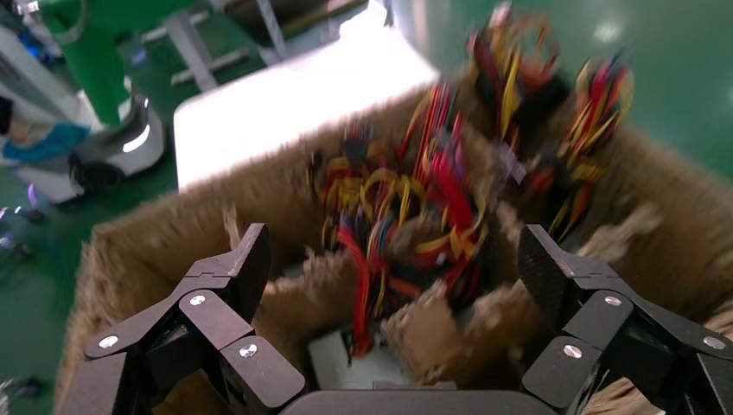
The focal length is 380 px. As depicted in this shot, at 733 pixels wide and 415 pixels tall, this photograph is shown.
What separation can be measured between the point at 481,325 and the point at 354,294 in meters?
0.114

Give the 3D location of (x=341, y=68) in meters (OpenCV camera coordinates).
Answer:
(-0.063, -0.331, 0.871)

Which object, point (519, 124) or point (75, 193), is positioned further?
point (75, 193)

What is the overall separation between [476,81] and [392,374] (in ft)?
0.870

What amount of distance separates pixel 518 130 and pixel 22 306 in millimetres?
1863

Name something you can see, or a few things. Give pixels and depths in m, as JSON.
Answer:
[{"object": "carton", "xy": [156, 228], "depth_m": 0.306}]

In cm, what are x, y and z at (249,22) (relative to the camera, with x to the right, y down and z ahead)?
(-52.4, -82.7, 164.1)

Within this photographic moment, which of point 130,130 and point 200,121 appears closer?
point 200,121

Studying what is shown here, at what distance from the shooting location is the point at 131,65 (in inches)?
99.19

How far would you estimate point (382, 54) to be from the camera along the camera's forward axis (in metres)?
0.875

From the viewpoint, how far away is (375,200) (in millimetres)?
294

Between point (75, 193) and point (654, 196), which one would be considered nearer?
point (654, 196)

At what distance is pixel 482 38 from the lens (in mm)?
332

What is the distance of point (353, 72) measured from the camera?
2.802 feet

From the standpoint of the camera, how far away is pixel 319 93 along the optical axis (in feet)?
2.714

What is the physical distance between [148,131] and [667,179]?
1.900 m

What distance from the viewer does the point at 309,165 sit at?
1.008 feet

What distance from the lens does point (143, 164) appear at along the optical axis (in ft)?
5.623
